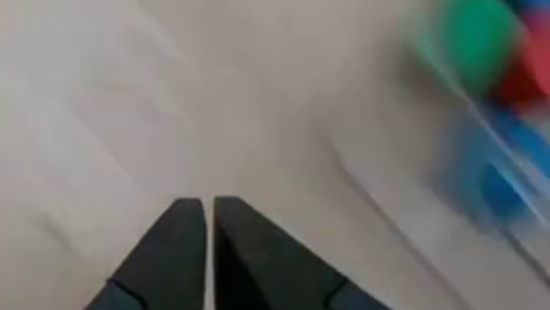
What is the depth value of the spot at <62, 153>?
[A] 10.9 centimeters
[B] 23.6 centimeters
[B] 23.6 centimeters
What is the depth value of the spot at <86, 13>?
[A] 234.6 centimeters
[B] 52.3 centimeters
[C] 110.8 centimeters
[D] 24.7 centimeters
[D] 24.7 centimeters
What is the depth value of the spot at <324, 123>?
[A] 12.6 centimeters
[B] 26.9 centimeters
[B] 26.9 centimeters
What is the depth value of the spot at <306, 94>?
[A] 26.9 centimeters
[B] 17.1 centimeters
[A] 26.9 centimeters
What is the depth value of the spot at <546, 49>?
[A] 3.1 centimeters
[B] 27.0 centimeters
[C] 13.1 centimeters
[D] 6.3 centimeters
[B] 27.0 centimeters
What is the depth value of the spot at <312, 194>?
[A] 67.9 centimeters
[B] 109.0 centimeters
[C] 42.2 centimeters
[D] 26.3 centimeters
[D] 26.3 centimeters
